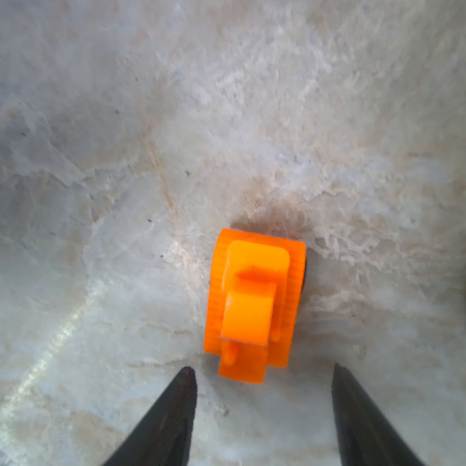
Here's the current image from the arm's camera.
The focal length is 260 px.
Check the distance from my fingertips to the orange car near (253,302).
approximately 43 millimeters
